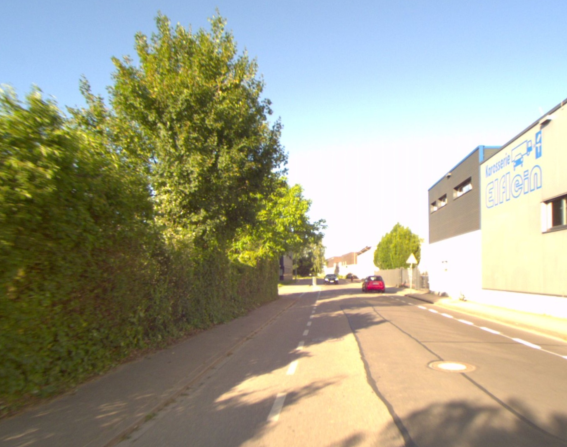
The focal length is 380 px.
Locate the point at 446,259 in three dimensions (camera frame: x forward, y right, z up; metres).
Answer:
(24.41, 11.15, -2.45)

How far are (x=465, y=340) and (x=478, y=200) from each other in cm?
1268

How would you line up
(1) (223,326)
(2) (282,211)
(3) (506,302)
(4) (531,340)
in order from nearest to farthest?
(4) (531,340) → (1) (223,326) → (3) (506,302) → (2) (282,211)

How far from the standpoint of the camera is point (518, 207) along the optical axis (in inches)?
592

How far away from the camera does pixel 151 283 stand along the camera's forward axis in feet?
26.6

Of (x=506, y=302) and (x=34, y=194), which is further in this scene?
(x=506, y=302)

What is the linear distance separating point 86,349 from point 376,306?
16.7 m

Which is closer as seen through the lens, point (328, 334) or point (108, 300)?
point (108, 300)

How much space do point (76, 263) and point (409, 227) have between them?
41948 mm

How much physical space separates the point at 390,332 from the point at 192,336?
222 inches

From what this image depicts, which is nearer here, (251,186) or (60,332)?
(60,332)

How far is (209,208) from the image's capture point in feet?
34.5

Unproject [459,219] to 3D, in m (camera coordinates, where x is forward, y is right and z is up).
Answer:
(21.97, 10.76, 0.22)

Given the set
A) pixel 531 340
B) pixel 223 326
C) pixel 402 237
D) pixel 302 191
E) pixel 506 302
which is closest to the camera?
pixel 531 340

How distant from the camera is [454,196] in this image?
76.0 feet

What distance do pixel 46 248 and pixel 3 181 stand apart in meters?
0.99

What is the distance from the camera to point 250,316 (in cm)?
1529

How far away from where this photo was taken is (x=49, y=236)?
5.10m

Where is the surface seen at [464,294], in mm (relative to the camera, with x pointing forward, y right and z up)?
(20611, 10657, -4131)

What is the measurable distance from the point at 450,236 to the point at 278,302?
1197cm

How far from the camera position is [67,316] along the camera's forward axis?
222 inches

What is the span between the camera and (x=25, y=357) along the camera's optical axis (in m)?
4.92

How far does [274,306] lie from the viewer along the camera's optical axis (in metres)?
19.8
